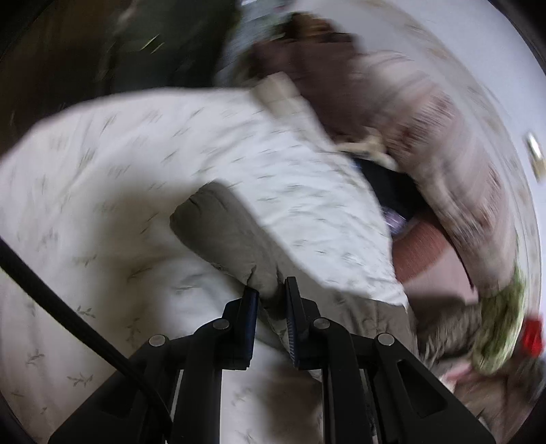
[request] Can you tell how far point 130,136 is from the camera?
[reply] 8 inches
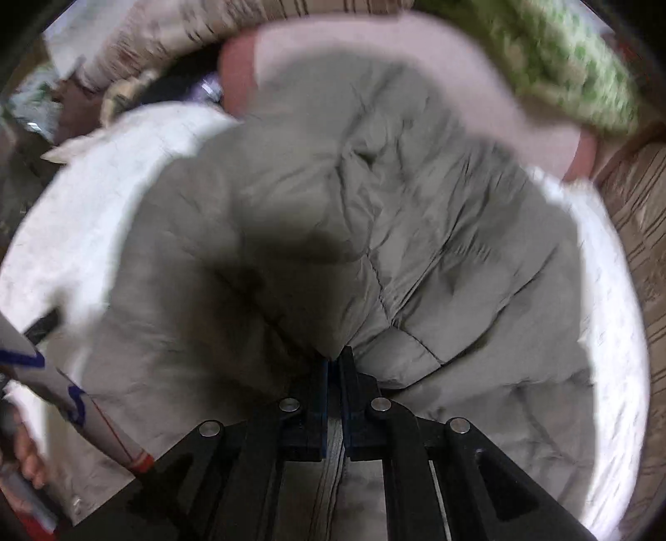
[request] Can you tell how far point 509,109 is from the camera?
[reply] 11 inches
